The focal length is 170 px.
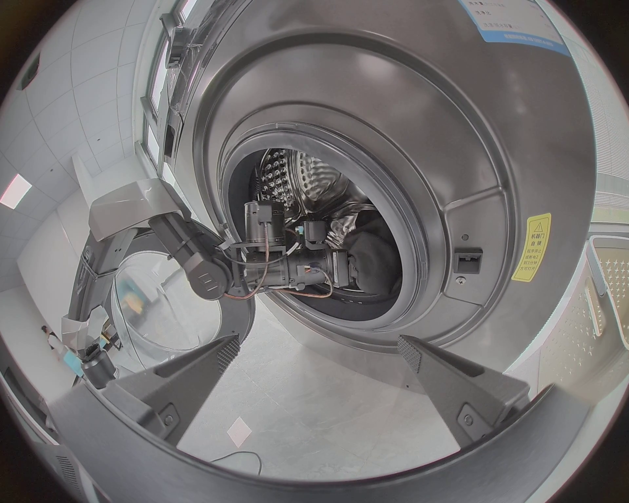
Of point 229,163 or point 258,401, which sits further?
point 258,401

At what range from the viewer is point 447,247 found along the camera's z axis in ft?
0.355

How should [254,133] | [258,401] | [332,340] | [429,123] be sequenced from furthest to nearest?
[258,401] → [332,340] → [254,133] → [429,123]

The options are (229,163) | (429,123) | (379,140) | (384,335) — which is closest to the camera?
(429,123)

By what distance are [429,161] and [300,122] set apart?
9.6 centimetres

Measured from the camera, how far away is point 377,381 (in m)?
0.411

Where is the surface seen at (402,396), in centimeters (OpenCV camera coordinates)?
(23.6, 39.4, 34.3)

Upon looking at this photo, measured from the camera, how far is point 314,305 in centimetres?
33.7

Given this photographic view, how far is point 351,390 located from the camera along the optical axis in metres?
0.416

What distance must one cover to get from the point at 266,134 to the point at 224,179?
11.7cm

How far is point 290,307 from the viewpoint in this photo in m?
0.398

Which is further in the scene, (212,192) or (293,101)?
(212,192)

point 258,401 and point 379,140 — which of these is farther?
point 258,401

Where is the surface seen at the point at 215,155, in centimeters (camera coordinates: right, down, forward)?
(-14.0, -13.4, 19.7)

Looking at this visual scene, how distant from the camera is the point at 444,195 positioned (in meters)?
0.090

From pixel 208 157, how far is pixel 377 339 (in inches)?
15.27

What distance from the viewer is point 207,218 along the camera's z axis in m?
0.343

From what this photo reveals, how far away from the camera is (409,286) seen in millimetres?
150

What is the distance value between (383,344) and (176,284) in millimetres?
428

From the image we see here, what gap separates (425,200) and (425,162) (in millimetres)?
25

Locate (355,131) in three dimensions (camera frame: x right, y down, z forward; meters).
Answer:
(0.027, -0.080, 0.097)

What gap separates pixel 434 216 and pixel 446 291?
7.6 cm

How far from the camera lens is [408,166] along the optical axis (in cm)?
9.3
